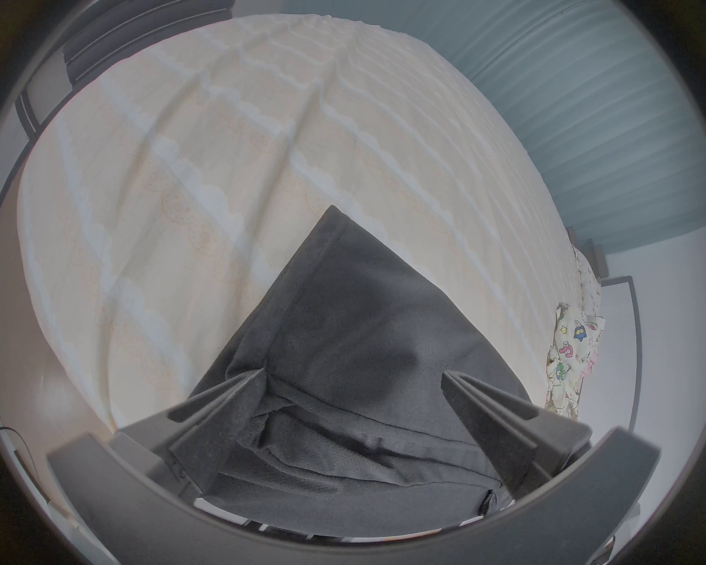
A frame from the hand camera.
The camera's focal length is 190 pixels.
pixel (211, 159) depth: 3.8 in
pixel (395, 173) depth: 6.4 in
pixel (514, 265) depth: 9.6 in
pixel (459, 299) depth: 6.8 in
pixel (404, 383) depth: 4.9 in
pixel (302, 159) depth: 5.0 in
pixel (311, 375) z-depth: 4.0 in
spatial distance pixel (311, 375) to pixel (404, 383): 2.7 in
